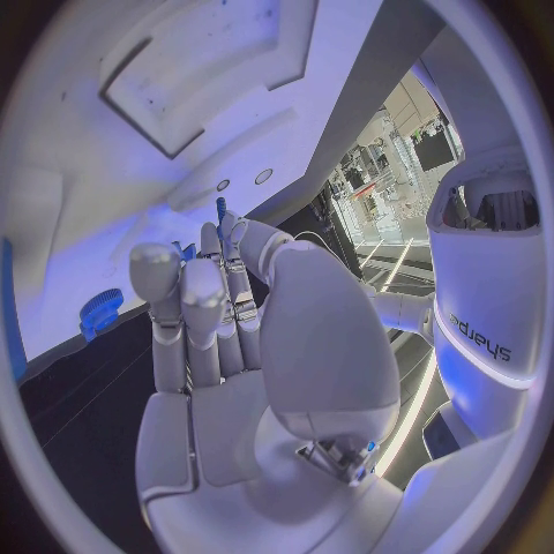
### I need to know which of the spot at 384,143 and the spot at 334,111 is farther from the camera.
the spot at 384,143

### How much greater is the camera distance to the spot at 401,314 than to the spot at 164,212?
28.9 centimetres

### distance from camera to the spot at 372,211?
287.5 centimetres

